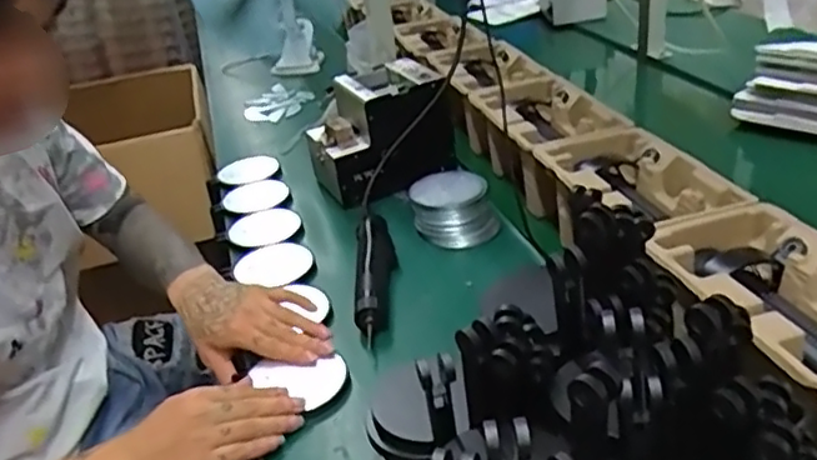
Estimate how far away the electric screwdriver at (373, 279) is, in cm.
83.9
